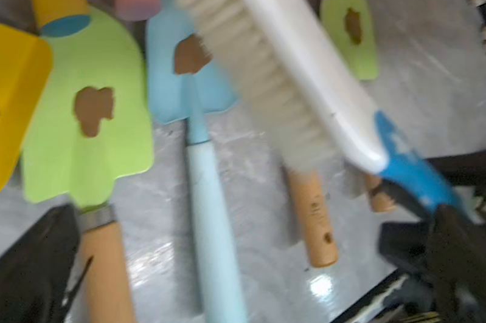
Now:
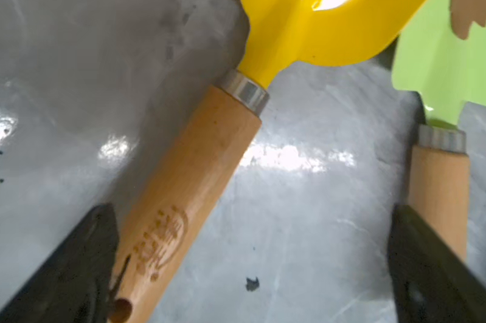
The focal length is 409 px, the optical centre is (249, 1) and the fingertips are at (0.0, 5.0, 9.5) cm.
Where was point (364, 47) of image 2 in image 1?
out of view
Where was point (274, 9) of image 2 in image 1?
out of view
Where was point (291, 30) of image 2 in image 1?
out of view
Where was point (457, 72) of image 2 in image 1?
[95, 162]
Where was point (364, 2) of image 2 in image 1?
out of view
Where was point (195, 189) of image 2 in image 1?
out of view
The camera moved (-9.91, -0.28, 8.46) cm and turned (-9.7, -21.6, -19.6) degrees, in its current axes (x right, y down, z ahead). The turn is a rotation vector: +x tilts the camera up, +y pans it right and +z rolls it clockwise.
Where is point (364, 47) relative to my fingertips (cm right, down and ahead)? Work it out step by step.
Same point in image 1: out of view, so can't triangulate
Depth by eye ≈ 15.3 cm
Right of the camera = (x − centre x) × depth / focal length = (364 − 249) × 15.3 / 409 = 4.3 cm
Down from the camera = (y − centre y) × depth / focal length = (47 − 1) × 15.3 / 409 = 1.7 cm
Offset = (right, down, depth) − fingertips = (4.3, 1.7, 15.3) − (0.0, 5.0, 9.5) = (4.3, -3.3, 5.8) cm
If I closed now, would that point be between the fingertips? no
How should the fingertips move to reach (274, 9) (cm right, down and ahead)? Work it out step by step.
Same point in image 1: out of view, so can't triangulate
Depth by eye ≈ 15.0 cm
Right of the camera = (x − centre x) × depth / focal length = (274 − 249) × 15.0 / 409 = 0.9 cm
Down from the camera = (y − centre y) × depth / focal length = (9 − 1) × 15.0 / 409 = 0.3 cm
Offset = (right, down, depth) − fingertips = (0.9, 0.3, 15.0) − (0.0, 5.0, 9.5) = (0.9, -4.7, 5.5) cm
If I closed now, would that point be between the fingertips? no
